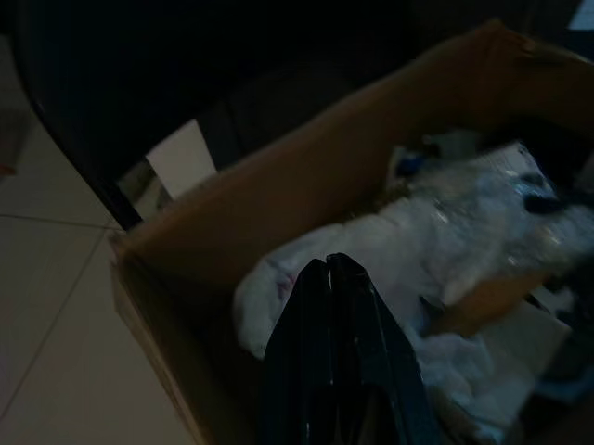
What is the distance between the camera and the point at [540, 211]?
30.8 cm.

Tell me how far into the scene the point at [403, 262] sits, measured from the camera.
33.3 cm.

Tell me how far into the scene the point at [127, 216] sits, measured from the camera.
36.2 cm.

